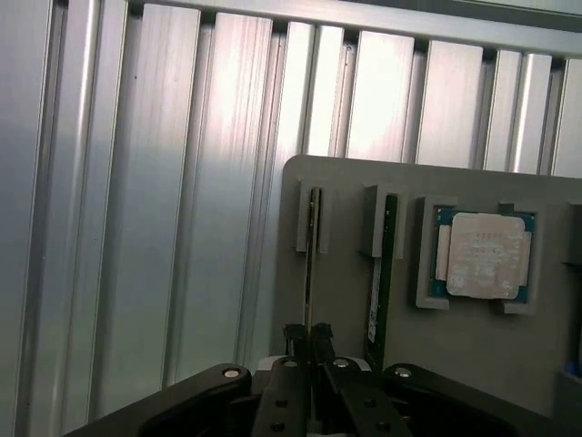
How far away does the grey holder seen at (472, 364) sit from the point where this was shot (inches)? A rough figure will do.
8 inches
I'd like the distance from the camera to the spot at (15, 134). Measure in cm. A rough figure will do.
20 centimetres
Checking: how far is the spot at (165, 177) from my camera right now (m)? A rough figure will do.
0.20 metres
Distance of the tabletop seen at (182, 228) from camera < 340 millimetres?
Yep
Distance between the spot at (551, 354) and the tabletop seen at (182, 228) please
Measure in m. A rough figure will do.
0.22 metres
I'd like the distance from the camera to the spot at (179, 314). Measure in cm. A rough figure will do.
20 centimetres
